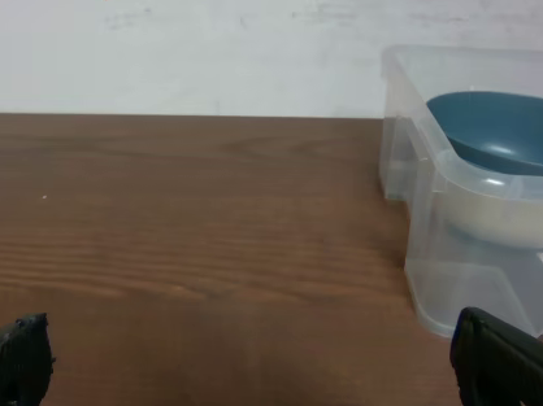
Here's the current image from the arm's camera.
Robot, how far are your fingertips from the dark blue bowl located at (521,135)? 44.3 cm.
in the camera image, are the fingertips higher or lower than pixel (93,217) Lower.
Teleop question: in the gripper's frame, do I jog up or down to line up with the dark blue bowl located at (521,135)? Down.
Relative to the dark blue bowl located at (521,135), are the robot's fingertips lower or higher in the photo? Lower.
